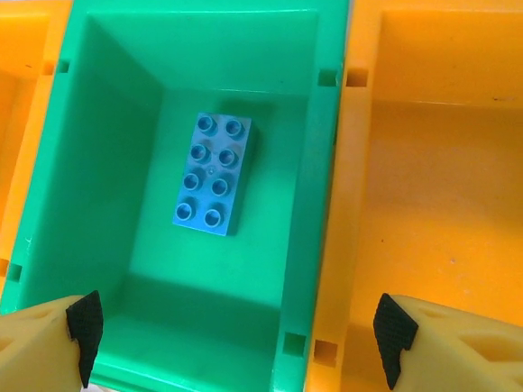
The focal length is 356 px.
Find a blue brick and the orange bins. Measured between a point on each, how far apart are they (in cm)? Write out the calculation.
Blue brick: pixel (214, 175), depth ≈ 18.7 cm
Orange bins: pixel (451, 140), depth ≈ 17.8 cm
Offset across the image ≈ 12.2 cm
Depth offset = 18.7 - 17.8 = 0.9 cm
Distance = √(offset across the image² + depth offset²) = √(12.2² + 0.9²) = 12.2 cm
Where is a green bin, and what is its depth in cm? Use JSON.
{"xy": [73, 140], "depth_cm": 15.7}
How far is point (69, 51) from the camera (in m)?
0.154
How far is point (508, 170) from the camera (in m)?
0.170
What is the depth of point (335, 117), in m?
0.120
